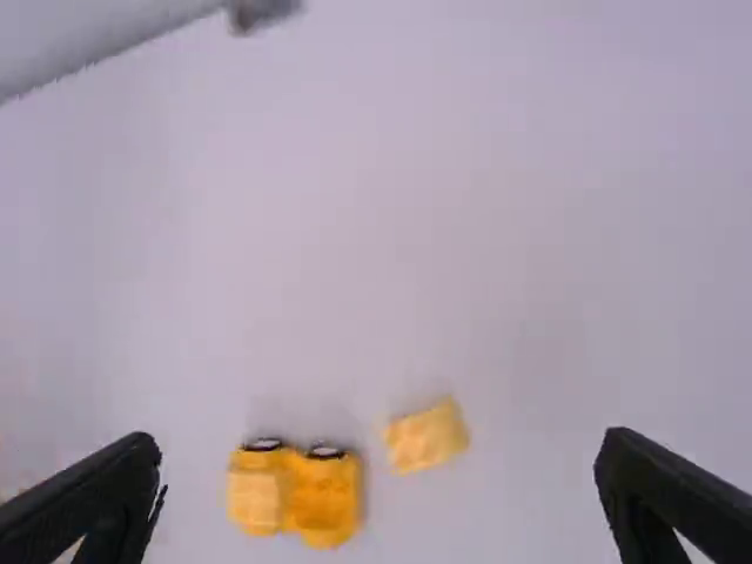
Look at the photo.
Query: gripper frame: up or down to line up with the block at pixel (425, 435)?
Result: Down.
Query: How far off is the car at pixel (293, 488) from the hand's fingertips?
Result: 23.7 cm.
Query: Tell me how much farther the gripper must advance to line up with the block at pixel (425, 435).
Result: 14.8 cm.
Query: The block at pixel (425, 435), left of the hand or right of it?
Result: Right.
